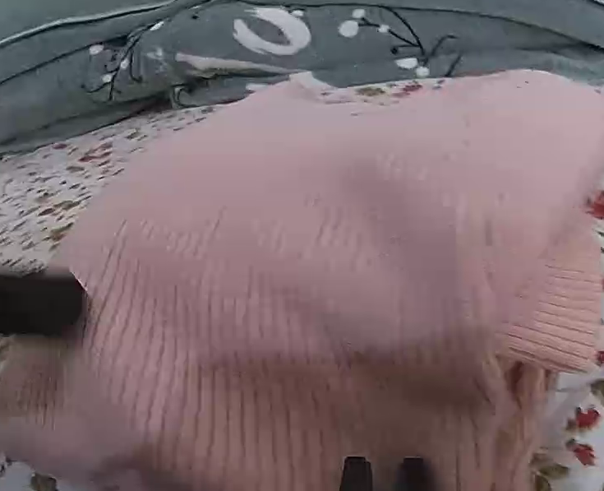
Query: Can you tell if pixel (239, 423) is closer to the camera than pixel (92, 269)? Yes or no?
Result: Yes.
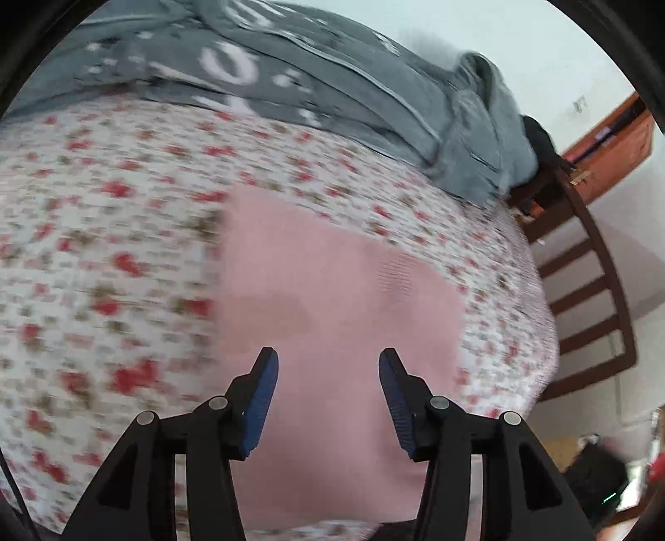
Query: Can you tell if pixel (184, 178) is closer to the camera than pixel (242, 468)? Yes or no?
Result: No.
